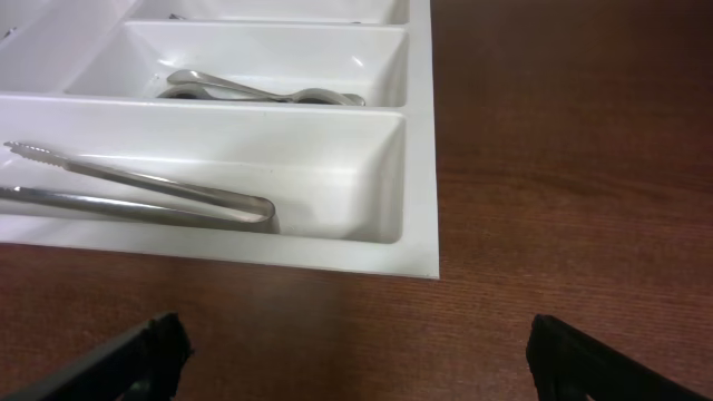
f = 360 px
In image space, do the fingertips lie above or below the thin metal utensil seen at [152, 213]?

The fingertips appear below the thin metal utensil seen at [152, 213] in the photo.

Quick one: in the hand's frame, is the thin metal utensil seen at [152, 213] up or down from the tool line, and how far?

In the tool frame, the vertical correction needed to align with the thin metal utensil seen at [152, 213] is 3.9 centimetres down.

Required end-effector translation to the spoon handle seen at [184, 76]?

15.3 centimetres to the left, 3.8 centimetres up and 26.5 centimetres forward, gripper frame.

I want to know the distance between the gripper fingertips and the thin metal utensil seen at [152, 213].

Close to 20.4 centimetres.

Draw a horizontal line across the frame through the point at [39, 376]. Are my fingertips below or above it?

In the frame, the fingertips are above the point at [39, 376].

